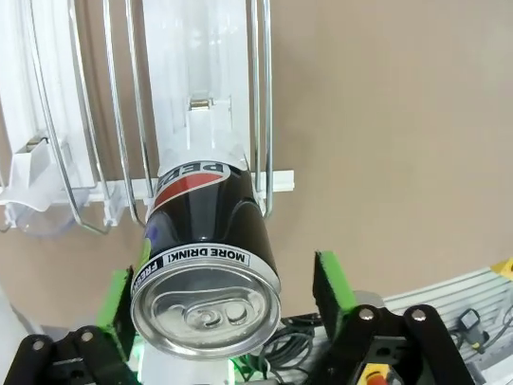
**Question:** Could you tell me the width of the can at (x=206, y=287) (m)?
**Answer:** 0.048 m

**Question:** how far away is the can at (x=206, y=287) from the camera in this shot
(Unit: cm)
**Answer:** 11.1 cm

